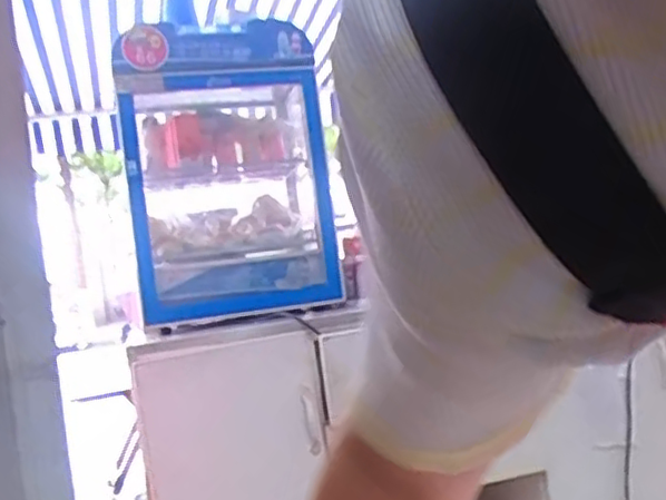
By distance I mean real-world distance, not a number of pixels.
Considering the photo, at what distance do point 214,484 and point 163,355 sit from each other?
296 millimetres

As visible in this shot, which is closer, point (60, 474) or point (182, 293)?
point (60, 474)

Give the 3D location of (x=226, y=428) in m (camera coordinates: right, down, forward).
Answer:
(-0.223, 0.374, 1.536)

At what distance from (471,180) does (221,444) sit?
4.625ft

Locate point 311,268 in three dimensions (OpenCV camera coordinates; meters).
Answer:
(-0.055, 0.048, 1.849)

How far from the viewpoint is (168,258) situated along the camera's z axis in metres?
1.885

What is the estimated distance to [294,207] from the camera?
214.2 centimetres

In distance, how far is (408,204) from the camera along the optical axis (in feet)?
0.726

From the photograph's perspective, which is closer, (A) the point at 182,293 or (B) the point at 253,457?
(B) the point at 253,457

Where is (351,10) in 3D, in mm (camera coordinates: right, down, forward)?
(6, -76, 233)

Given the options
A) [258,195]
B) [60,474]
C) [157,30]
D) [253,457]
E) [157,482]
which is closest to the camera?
[60,474]

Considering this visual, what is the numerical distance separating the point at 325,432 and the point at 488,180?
1371 mm

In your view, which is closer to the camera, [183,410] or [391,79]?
[391,79]

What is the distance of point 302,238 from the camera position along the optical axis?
209.1 cm

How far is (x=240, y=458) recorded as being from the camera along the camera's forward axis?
1.575 m

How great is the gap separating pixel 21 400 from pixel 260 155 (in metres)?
1.294

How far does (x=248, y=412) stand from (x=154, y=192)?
25.47 inches

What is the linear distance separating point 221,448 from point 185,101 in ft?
3.260

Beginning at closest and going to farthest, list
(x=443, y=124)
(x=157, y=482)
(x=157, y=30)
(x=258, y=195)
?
(x=443, y=124) → (x=157, y=482) → (x=157, y=30) → (x=258, y=195)

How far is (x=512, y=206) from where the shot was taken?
220 mm

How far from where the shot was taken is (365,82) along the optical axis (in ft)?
0.753

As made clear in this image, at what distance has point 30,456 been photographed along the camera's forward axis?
977 mm

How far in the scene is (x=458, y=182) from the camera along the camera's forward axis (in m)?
0.217
